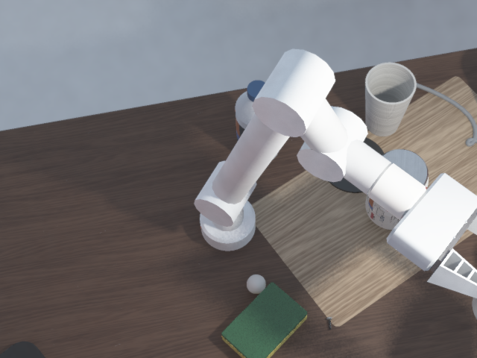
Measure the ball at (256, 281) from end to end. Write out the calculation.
Real size ≈ 2.6 cm
Edge pixels: (256, 274), (256, 293)
Size in pixels = 293 − 274 = 19 px
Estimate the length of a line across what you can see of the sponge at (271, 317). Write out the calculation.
Real size ≈ 10.8 cm
Edge pixels: (237, 353), (291, 298)
Size in pixels = √((291 − 237)² + (353 − 298)²) = 77 px
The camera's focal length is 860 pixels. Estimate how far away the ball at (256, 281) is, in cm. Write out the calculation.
Distance from the camera = focal length × real size ÷ size in pixels = 860 × 2.6 ÷ 19 = 117.7 cm
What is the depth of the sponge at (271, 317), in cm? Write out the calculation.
Distance from the camera = focal length × real size ÷ size in pixels = 860 × 10.8 ÷ 77 = 120.6 cm
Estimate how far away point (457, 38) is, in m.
2.457
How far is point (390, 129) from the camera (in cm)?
134.1
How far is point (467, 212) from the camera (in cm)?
101.5
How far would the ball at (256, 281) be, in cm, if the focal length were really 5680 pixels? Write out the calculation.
Distance from the camera = focal length × real size ÷ size in pixels = 5680 × 2.6 ÷ 19 = 777.3 cm
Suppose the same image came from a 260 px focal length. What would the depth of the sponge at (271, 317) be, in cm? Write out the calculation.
Distance from the camera = focal length × real size ÷ size in pixels = 260 × 10.8 ÷ 77 = 36.5 cm
